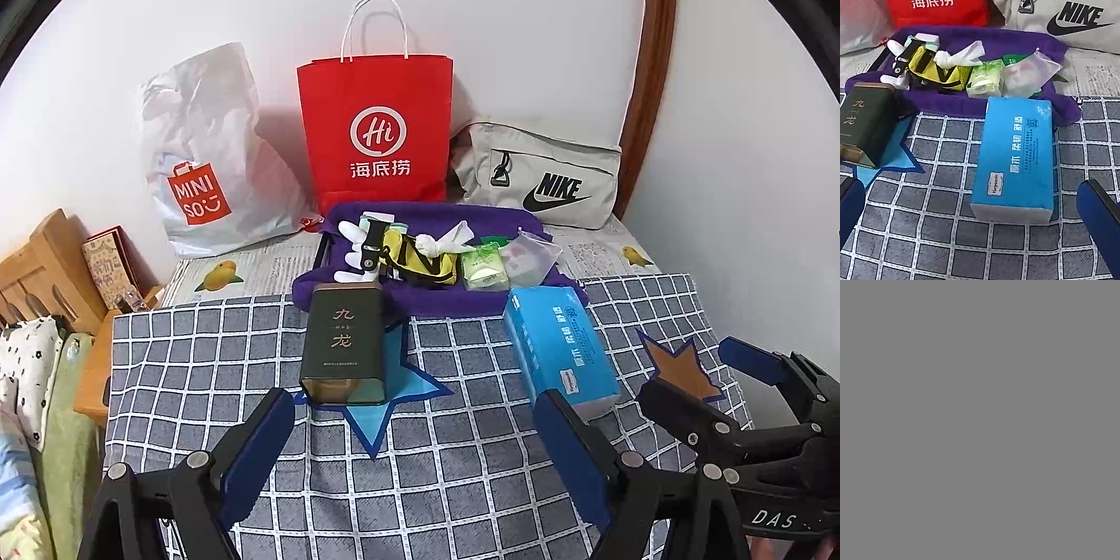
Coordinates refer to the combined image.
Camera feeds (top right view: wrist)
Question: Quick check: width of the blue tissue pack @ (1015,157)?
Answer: 0.087 m.

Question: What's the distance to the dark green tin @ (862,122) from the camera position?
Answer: 0.330 m.

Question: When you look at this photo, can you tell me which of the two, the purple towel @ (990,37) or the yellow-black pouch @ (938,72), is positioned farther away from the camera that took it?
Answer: The purple towel.

